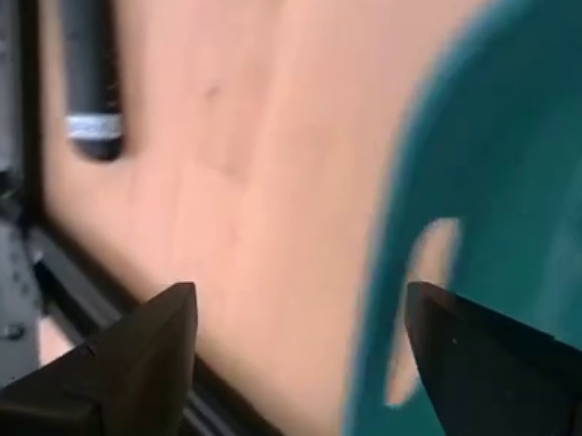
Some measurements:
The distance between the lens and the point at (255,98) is 207 millimetres.
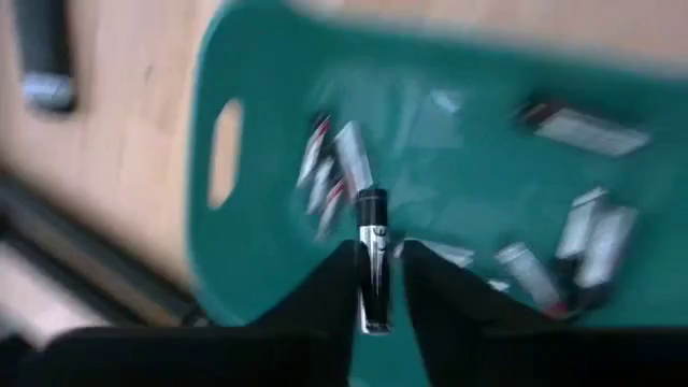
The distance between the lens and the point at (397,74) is 186 millimetres.
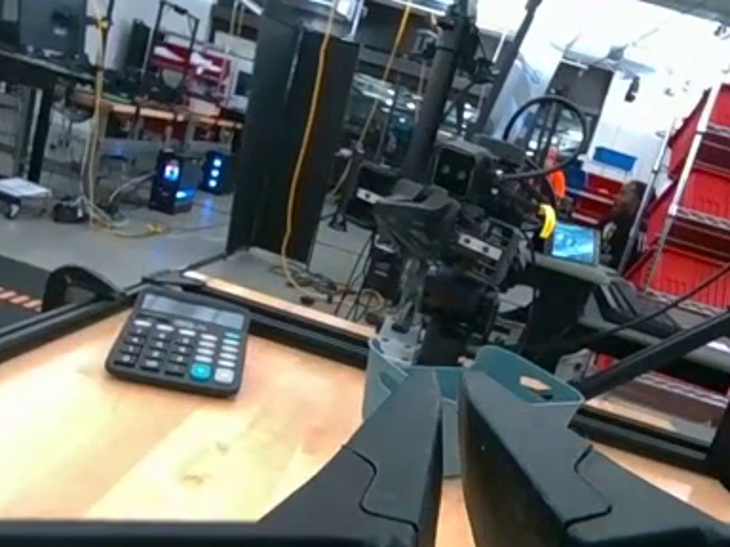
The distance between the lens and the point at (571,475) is 65 millimetres.
